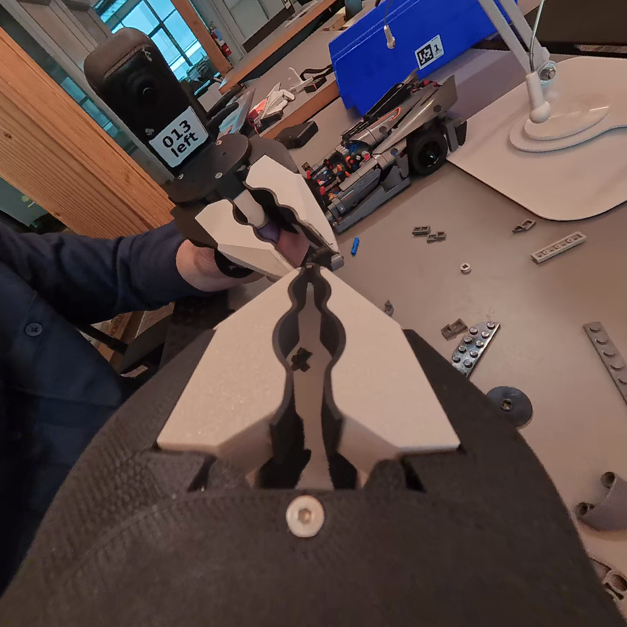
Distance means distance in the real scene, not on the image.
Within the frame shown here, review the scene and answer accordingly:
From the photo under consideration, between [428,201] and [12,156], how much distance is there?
818 mm

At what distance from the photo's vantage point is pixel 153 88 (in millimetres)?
186

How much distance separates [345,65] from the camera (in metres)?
0.496

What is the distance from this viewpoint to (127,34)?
6.66 inches

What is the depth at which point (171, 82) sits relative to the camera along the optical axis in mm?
192

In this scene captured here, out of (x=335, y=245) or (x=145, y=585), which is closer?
(x=145, y=585)

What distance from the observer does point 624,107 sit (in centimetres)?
25.6

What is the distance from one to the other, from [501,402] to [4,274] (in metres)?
0.495

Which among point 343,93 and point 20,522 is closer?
point 20,522

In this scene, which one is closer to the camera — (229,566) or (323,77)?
(229,566)

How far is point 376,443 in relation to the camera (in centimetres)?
6.7

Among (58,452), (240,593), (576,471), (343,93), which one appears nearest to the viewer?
(240,593)

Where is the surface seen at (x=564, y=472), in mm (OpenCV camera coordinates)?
(123, 77, 160)

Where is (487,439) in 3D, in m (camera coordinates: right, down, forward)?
(0.036, 0.026, 0.067)

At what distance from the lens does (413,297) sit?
269mm

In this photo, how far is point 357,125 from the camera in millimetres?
368

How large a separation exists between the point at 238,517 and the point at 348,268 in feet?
0.996

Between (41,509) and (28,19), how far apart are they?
492.3cm

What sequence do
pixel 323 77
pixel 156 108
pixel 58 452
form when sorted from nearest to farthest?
pixel 156 108 → pixel 58 452 → pixel 323 77

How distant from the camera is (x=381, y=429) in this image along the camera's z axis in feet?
0.224

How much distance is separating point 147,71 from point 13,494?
1.258 feet

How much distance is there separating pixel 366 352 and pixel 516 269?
8.06 inches

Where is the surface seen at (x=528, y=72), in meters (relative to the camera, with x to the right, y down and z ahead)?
(0.220, -0.247, 0.311)
